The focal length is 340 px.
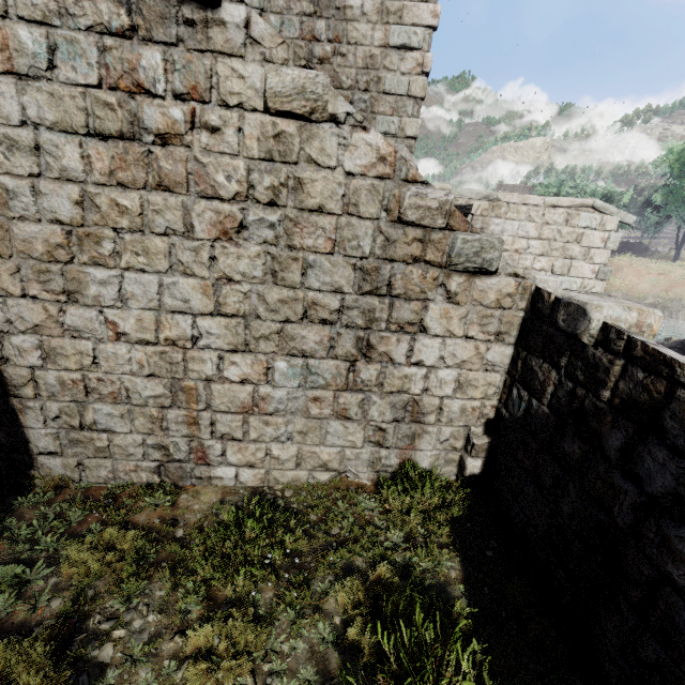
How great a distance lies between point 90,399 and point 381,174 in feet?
16.1

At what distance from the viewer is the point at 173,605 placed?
12.1 feet

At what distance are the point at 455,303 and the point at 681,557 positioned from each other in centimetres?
319

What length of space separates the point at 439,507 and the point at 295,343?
316cm

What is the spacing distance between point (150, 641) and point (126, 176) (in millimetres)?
4891

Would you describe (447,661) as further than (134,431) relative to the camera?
No

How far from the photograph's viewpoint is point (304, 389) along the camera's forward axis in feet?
16.1

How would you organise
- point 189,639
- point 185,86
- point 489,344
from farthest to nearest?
point 489,344 → point 185,86 → point 189,639

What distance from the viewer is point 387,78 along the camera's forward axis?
7.64 m

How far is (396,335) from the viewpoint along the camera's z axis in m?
4.78

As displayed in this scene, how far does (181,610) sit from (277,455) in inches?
82.2

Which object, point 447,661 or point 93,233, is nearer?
point 447,661

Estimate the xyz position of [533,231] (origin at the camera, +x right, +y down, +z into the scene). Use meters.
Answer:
(5.26, -3.05, 9.44)

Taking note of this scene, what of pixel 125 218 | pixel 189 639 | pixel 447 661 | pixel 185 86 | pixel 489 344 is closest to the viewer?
pixel 447 661

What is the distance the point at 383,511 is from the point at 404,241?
3810 millimetres

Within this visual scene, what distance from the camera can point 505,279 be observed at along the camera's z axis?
15.3 feet

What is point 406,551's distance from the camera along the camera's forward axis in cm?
440

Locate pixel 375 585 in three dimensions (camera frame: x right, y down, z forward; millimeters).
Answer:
(357, 2665, 3748)

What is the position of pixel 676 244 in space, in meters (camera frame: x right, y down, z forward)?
(33.87, -9.92, 34.69)

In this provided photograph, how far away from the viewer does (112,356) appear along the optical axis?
4.56 meters

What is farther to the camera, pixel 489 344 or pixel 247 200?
pixel 489 344

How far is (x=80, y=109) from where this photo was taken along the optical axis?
3.68 meters

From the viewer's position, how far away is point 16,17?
3.41m
